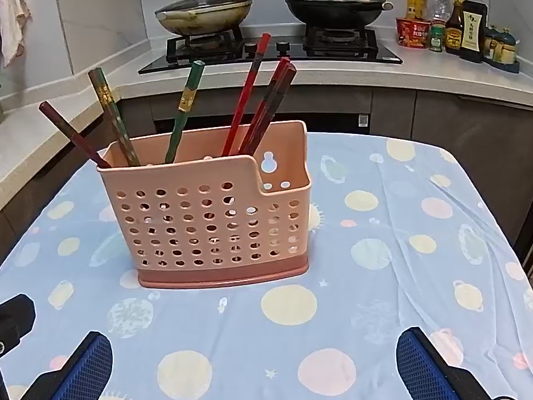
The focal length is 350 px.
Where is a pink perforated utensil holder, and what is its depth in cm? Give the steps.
Position in the image: (204, 220)
Endpoints: (117, 216), (309, 198)
Size in pixels = sqrt((309 - 117)**2 + (216 - 198)**2) = 193 px
True size ~ 17.8 cm
Depth = focal length * true size / size in pixels = 350 * 17.8 / 193 = 32.3 cm
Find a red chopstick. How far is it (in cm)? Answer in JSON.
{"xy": [261, 47], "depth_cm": 28.5}
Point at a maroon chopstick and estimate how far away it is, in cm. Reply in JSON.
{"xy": [93, 155], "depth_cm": 27.5}
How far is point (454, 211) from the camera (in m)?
0.433
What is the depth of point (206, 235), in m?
0.325
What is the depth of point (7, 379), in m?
0.275
